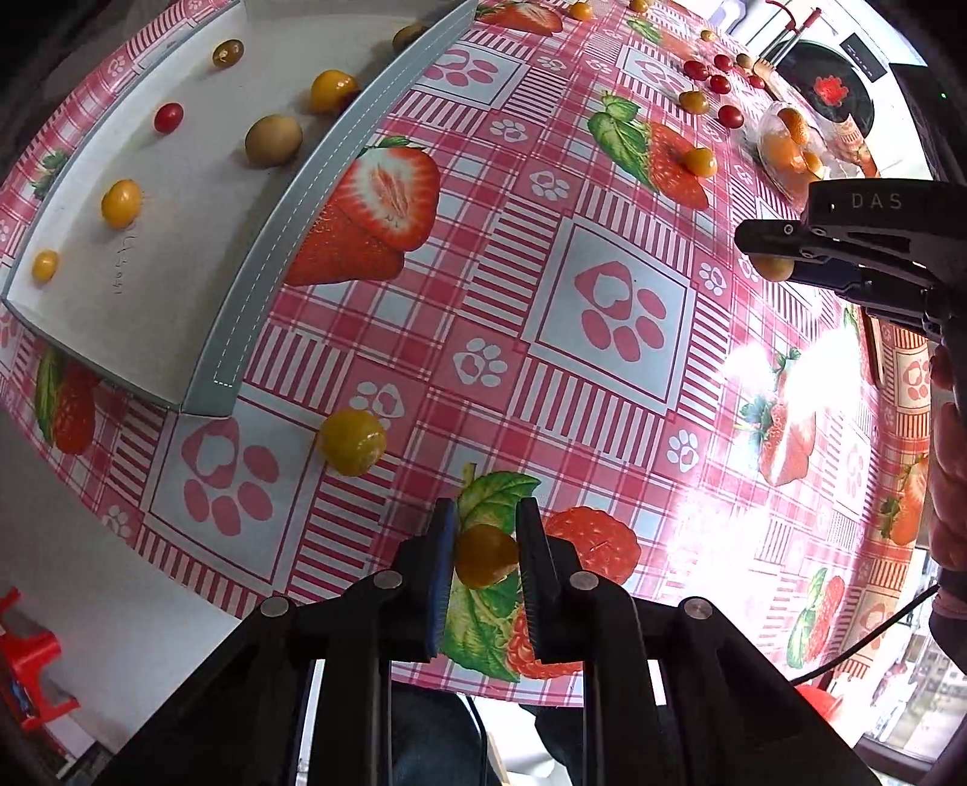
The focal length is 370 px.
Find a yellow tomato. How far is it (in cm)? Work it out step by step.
Pixel: (352, 440)
Opposite edges: (337, 412), (367, 471)
Apparent size = √((367 - 337)² + (471 - 412)²) = 66 px
True size ≈ 2.1 cm
Distance from the camera = focal length · true size / apparent size = 370 · 2.1 / 66 = 11.8 cm
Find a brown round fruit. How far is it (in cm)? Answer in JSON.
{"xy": [273, 141], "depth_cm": 10.6}
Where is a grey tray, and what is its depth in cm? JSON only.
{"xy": [283, 254], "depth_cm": 11.4}
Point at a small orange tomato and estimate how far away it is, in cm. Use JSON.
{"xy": [486, 557], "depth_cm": 10.9}
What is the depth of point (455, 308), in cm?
13.8
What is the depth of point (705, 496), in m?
0.152
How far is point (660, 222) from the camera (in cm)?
16.2
